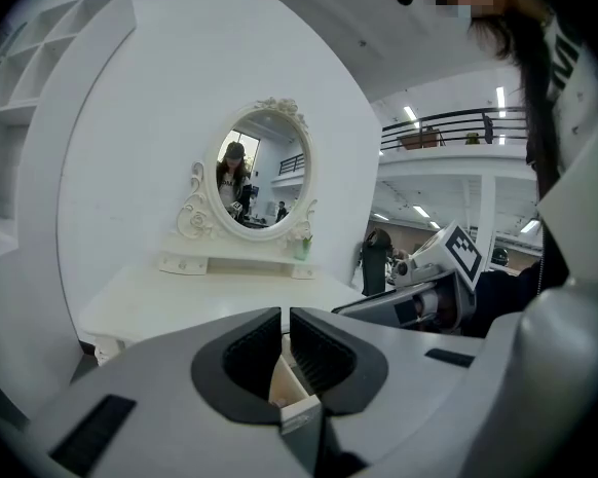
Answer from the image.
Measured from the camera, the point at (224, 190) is 570 mm away.
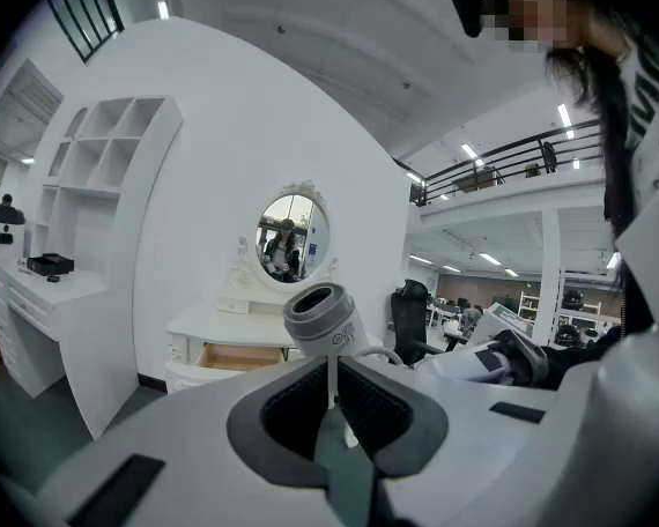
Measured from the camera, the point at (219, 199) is 888 mm away.
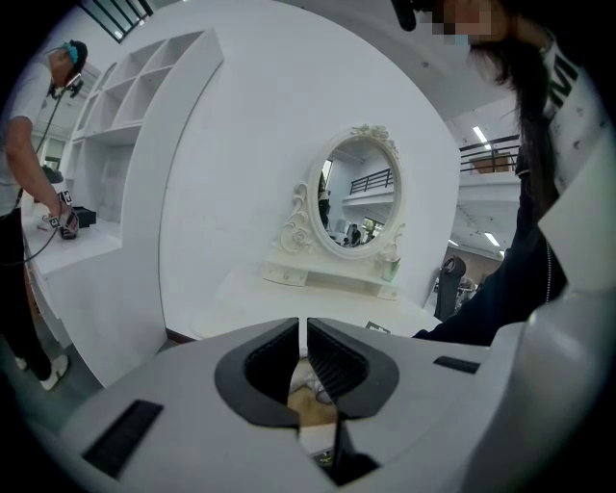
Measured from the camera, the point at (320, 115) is 540 mm away.
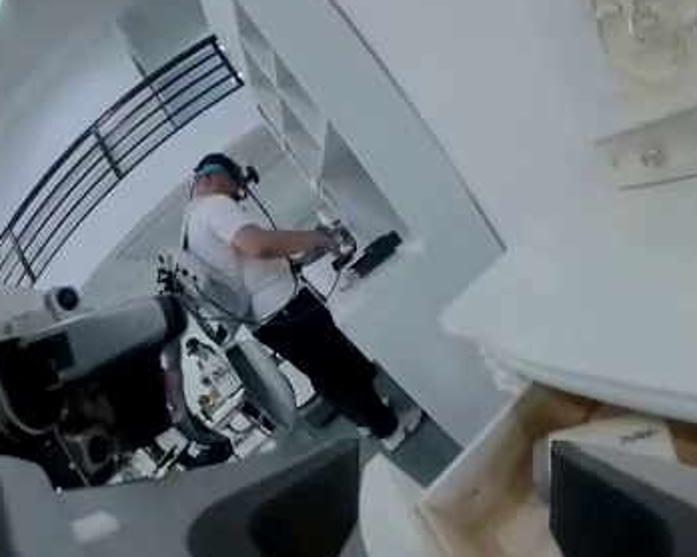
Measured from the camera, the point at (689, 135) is 161 mm away.
